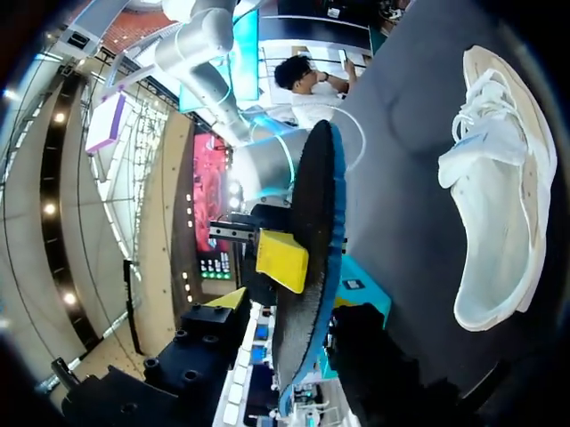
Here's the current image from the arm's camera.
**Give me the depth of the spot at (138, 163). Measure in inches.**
148.2 inches

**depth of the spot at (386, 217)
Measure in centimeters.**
42.3 centimeters

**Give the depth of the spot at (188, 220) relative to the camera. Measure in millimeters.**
5882 millimeters

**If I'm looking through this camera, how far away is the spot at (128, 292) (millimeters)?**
3605 millimeters

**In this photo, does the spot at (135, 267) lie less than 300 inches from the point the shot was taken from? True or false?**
true

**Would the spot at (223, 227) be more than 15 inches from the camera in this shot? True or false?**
false

